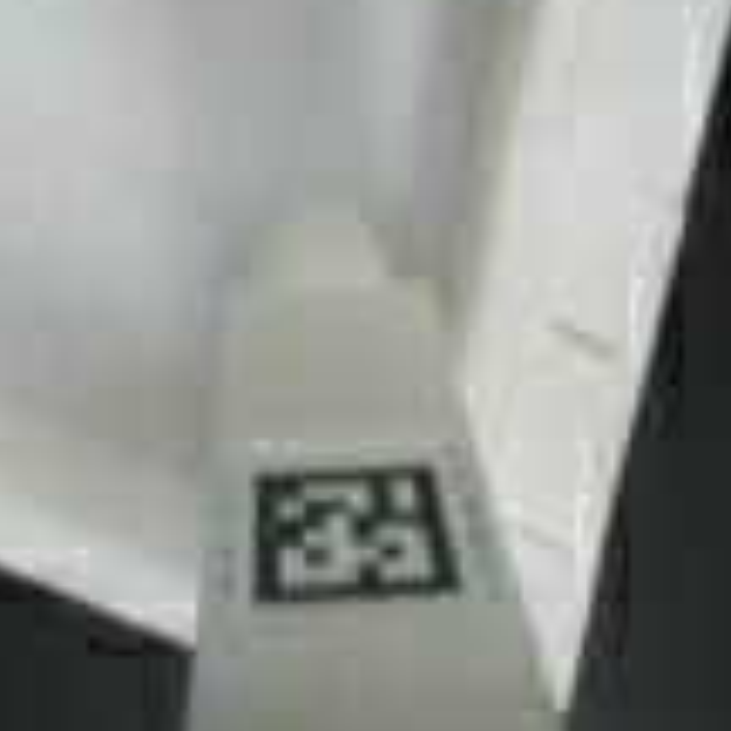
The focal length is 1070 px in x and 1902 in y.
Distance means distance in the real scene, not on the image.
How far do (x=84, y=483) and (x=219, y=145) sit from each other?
0.131ft

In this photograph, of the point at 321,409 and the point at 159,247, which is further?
the point at 159,247

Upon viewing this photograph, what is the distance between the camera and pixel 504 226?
0.164 metres

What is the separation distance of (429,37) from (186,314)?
5.1 centimetres

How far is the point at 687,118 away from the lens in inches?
6.41

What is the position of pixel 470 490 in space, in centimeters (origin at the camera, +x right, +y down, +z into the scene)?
(1.0, 0.7, 10.3)

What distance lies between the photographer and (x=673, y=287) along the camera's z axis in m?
0.198

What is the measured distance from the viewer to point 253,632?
0.085 metres

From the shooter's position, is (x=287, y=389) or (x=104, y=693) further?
(x=104, y=693)

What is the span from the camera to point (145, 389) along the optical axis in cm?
19.0

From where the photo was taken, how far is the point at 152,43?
181 mm

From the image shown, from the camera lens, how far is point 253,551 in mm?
106

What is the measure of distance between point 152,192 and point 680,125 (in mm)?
87

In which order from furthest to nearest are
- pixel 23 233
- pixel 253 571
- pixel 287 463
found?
1. pixel 23 233
2. pixel 287 463
3. pixel 253 571

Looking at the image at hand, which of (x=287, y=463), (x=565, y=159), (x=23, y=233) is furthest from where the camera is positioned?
(x=23, y=233)

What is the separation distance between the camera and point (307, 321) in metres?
0.150

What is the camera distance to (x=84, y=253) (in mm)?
185

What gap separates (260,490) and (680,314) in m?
0.108

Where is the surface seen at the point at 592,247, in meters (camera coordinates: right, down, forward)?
(0.034, -0.010, 0.165)

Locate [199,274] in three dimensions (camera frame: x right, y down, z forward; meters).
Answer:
(-0.029, -0.009, 0.188)
